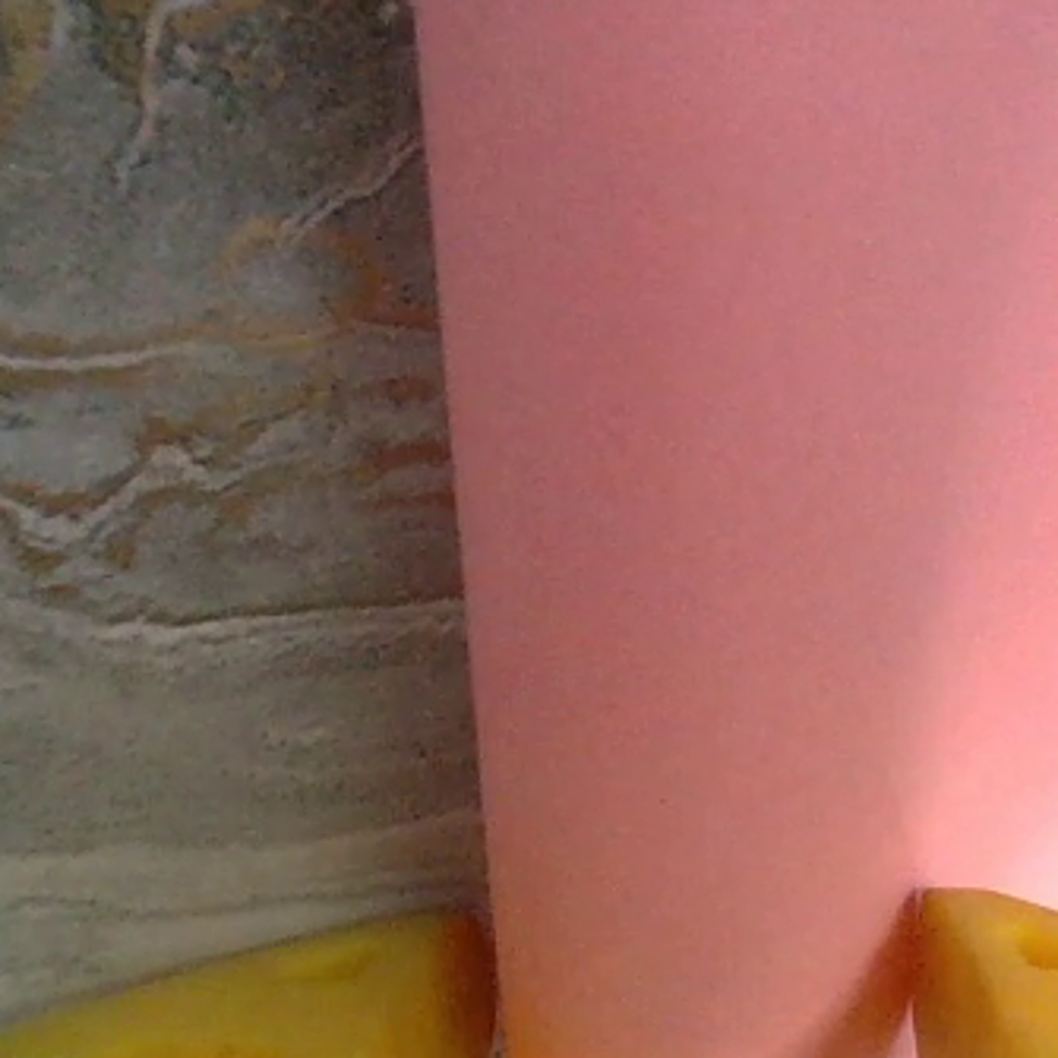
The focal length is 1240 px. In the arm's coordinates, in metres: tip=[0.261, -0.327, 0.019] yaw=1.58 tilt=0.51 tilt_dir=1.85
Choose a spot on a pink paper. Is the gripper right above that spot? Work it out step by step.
Pink paper: at (904, 96)
Spot straight below the gripper: (680, 960)
Offset right in the image ~ 0.013 m
Offset up in the image ~ 0.062 m
Image right, in the arm's axes = (cos(yaw), sin(yaw)) = (cos(1.58), sin(1.58)) = (-0.009, 1.000)
Image up, in the arm's axes = (-sin(yaw), cos(yaw)) = (-1.000, -0.009)
Move = offset right * image right + offset up * image up = 0.013 * (-0.009, 1.000) + 0.062 * (-1.000, -0.009) = (-0.062, 0.012) m
Target = tip + move = (0.261, -0.327) + (-0.062, 0.012) = (0.199, -0.315) m
Distance to move = sqrt((-0.062)**2 + 0.012**2) = 0.063 m
Lined up (within 0.02 m)? 0.063 >= 0.02, so no
